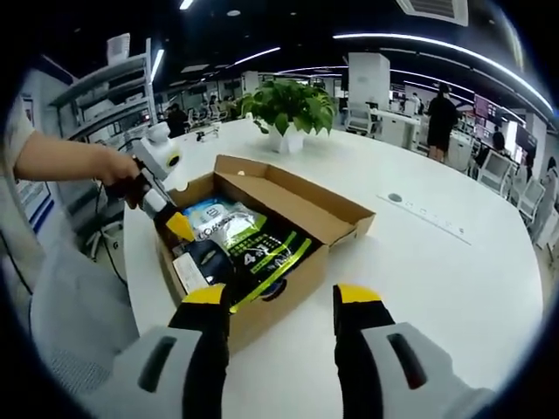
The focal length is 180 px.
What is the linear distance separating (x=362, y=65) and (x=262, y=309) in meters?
6.041

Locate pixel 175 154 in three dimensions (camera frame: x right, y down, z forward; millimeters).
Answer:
(-170, -83, 256)

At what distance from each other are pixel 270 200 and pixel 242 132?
0.994 metres

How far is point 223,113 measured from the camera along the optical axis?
16.401 feet

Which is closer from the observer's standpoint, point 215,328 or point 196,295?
point 215,328

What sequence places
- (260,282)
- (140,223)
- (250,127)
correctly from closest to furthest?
(260,282) → (140,223) → (250,127)

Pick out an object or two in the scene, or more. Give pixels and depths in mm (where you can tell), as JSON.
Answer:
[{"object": "pouch", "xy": [263, 249], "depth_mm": 216}, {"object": "white label", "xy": [190, 271], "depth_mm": 197}, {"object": "person", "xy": [440, 117]}, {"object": "potted green plant", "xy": [288, 109], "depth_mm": 573}, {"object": "wipes", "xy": [206, 212], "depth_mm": 344}, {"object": "white table", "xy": [437, 271]}]

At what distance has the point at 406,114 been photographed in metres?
3.685

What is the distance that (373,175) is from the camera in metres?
0.529

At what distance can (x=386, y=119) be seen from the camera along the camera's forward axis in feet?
7.786

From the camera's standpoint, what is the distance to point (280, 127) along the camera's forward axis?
551 mm

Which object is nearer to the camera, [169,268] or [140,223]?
[169,268]

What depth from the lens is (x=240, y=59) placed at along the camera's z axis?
15.331 feet

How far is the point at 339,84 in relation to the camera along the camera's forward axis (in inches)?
190.93

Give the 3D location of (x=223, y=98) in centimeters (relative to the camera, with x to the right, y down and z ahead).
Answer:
(-200.2, -381.2, 546.9)

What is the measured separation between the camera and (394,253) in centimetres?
27.3

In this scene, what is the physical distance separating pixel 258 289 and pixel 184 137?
4.924 feet

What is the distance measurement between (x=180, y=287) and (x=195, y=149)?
89.6cm
